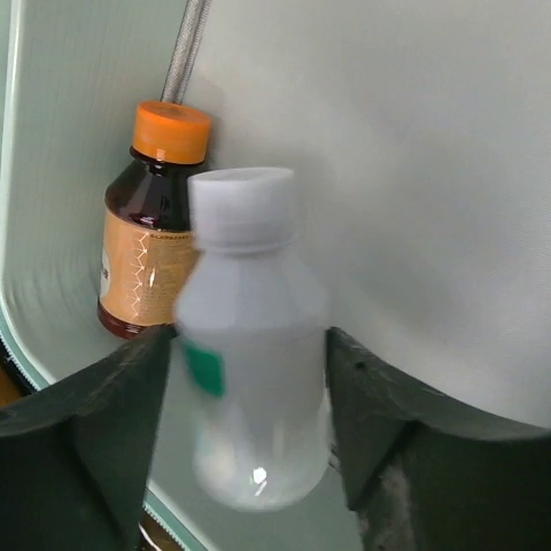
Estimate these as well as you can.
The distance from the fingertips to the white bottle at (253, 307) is 26 mm.
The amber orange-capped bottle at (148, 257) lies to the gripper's left.
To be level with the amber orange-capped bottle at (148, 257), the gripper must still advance 41 mm.
